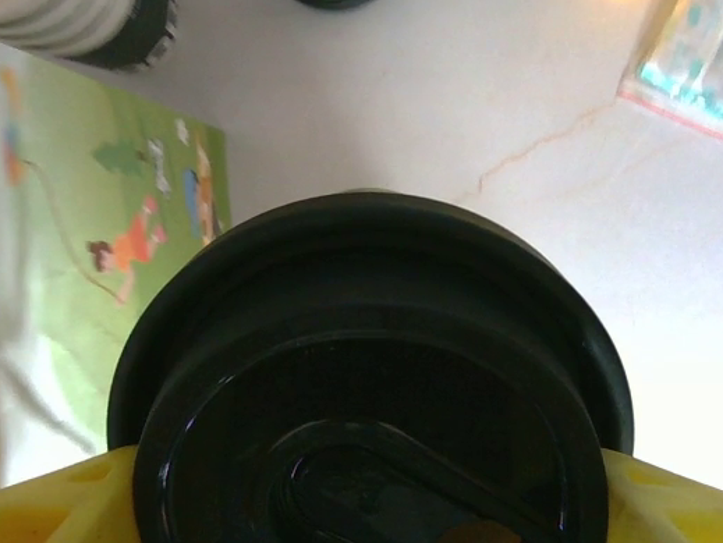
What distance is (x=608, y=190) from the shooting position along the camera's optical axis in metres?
0.358

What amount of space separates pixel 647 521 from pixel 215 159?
0.307 metres

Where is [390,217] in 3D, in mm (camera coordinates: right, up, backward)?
(4, 8, -83)

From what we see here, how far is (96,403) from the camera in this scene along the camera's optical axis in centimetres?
18.1

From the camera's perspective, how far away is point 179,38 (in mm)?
346

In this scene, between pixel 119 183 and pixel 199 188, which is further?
pixel 199 188

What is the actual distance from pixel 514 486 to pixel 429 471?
0.045 feet

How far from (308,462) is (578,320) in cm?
4.8

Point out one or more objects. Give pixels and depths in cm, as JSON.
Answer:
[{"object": "coffee cup", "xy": [371, 410], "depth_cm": 8.1}]

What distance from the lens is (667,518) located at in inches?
2.68

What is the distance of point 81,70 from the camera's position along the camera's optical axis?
350 mm

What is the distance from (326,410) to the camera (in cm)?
8.1

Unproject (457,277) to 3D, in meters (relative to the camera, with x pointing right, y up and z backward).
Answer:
(0.014, -0.001, -0.081)

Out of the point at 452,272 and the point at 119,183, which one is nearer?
the point at 452,272

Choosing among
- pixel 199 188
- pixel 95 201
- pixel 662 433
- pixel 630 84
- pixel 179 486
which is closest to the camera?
pixel 179 486

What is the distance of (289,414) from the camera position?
0.266 feet

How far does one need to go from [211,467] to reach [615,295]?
1.138ft

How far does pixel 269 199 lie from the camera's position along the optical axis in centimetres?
36.1
